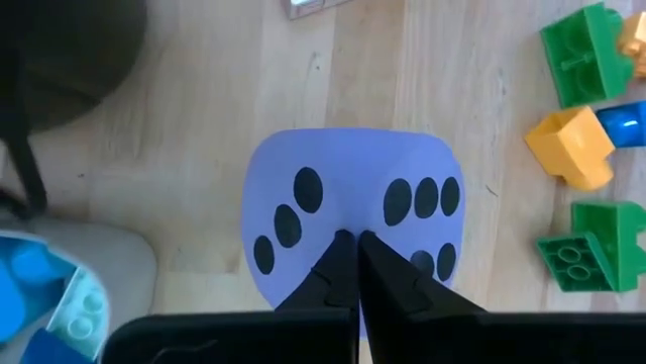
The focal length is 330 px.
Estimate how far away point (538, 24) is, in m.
0.244
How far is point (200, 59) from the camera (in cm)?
20.2
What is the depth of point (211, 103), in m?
0.205
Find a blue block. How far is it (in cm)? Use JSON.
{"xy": [622, 119], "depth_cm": 22.7}
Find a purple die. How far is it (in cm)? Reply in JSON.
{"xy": [355, 180], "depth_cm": 11.6}
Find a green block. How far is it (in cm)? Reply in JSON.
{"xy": [590, 69], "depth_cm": 22.2}
